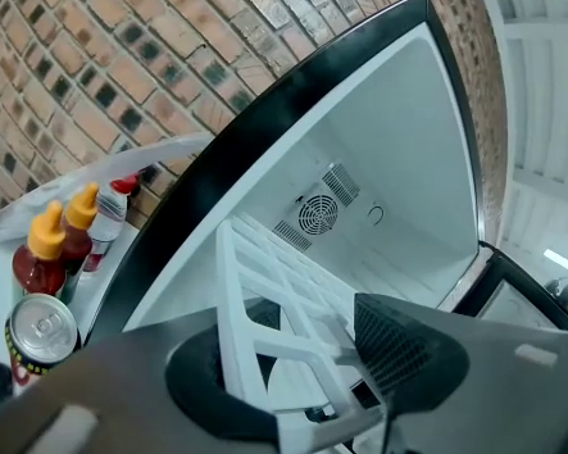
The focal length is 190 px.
distance camera the spot at (414, 203)
[A] 29.6cm
[B] 15.8cm
A
Give me the depth of the spot at (480, 98).
[A] 9.1cm
[B] 51.8cm
[C] 29.0cm
[D] 16.3cm
B
How far does the spot at (259, 207) sit from the spot at (189, 105)?
[A] 46.0cm
[B] 25.2cm
[C] 13.8cm
B
the depth at the spot at (319, 89)?
[A] 8.4cm
[B] 4.4cm
A
